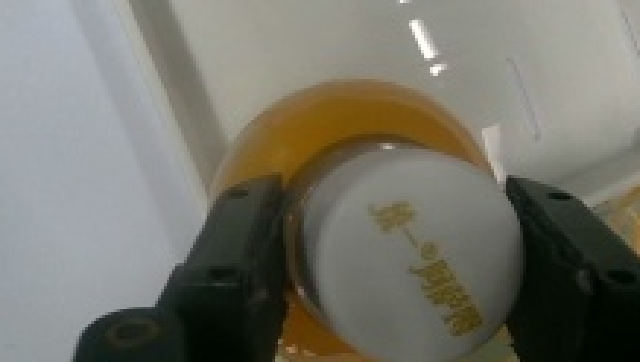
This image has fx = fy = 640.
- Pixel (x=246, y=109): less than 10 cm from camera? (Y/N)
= N
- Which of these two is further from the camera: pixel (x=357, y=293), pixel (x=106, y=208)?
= pixel (x=106, y=208)
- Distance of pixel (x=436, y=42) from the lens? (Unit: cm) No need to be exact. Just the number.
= 25
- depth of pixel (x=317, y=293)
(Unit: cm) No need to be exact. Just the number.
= 9
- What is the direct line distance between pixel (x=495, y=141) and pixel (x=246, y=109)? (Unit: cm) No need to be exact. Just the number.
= 10
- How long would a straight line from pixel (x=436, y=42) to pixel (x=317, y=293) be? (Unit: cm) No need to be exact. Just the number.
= 18
